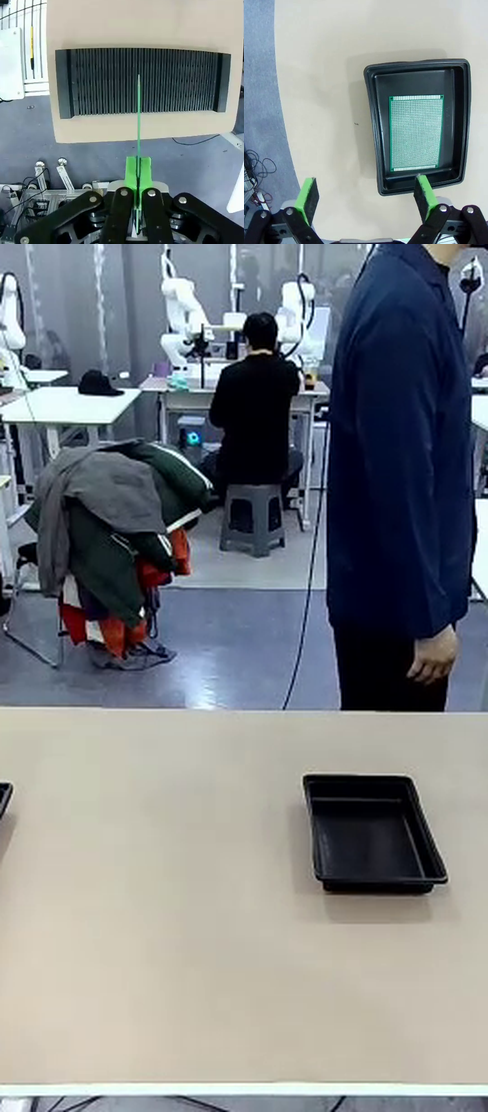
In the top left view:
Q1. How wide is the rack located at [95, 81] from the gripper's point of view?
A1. approximately 17.9 centimeters

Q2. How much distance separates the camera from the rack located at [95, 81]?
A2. approximately 51.8 centimeters

